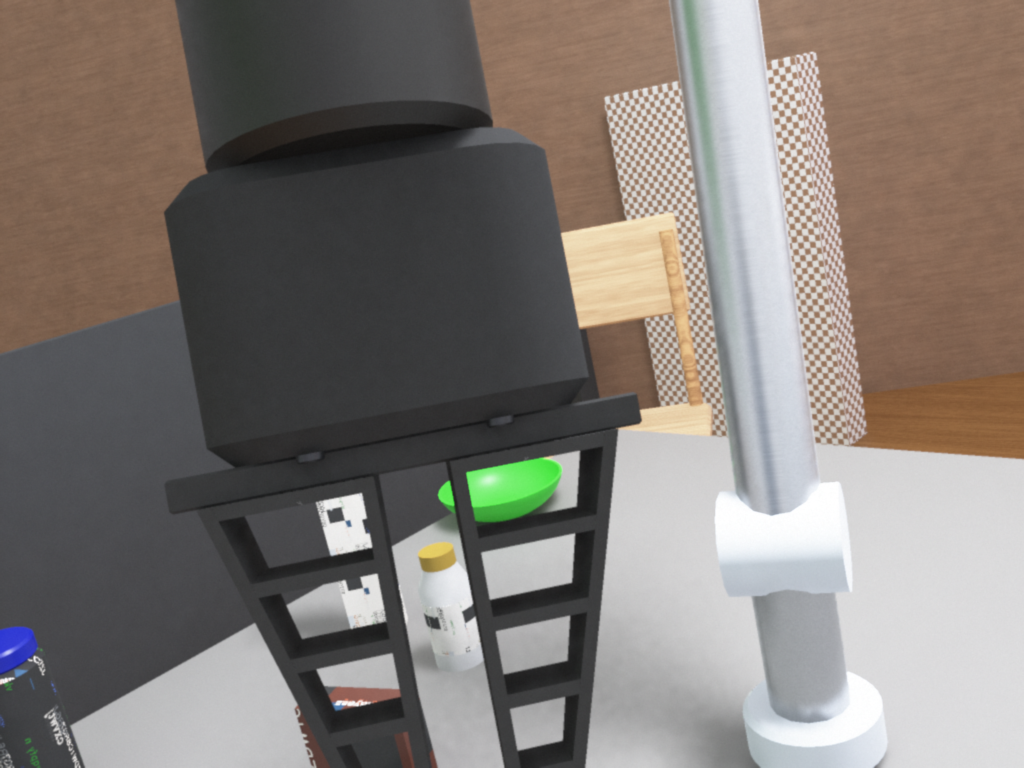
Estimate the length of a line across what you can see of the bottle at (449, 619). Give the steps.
True size ≈ 10.7 cm
Edge pixels: (435, 544), (460, 670)
Size in the image = sqrt((460 - 435)^2 + (670 - 544)^2) = 128 px
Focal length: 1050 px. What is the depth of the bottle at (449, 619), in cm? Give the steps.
Depth = focal length * true size / size in the image = 1050 * 10.7 / 128 = 87.8 cm
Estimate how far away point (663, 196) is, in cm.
315.0
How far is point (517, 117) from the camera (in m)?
3.379
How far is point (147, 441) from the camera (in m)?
1.266
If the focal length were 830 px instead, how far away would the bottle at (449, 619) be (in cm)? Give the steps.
Depth = focal length * true size / size in the image = 830 * 10.7 / 128 = 69.4 cm
